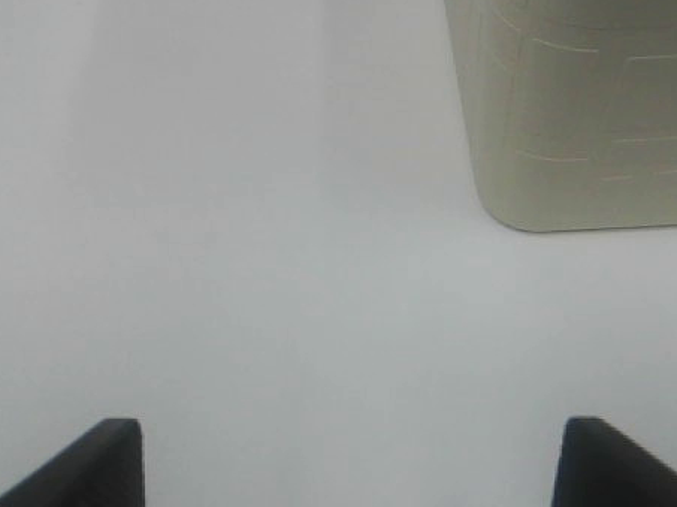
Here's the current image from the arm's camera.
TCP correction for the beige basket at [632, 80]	Right: 12.3 centimeters, up: 3.7 centimeters.
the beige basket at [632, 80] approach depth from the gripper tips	21.9 centimeters.
